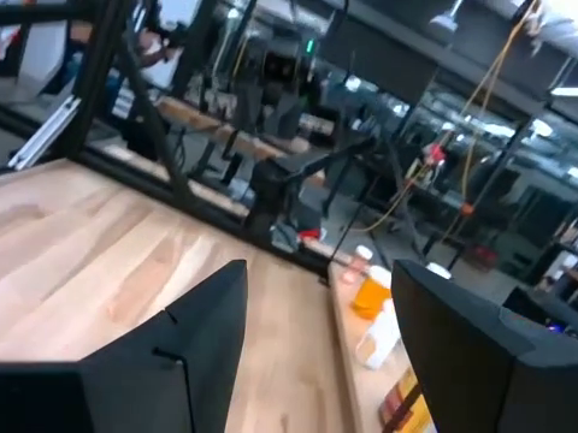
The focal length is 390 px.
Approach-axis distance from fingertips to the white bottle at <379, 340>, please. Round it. 26 centimetres.
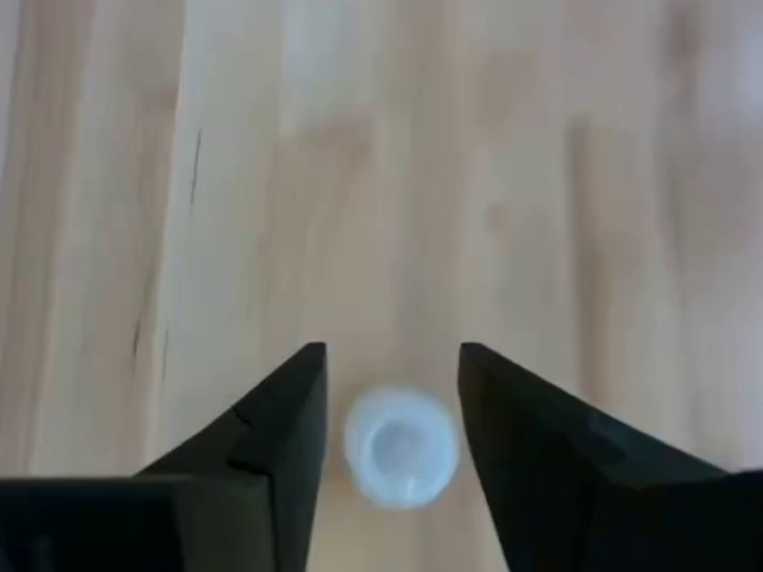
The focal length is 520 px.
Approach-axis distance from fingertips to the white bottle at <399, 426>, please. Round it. 7 centimetres.
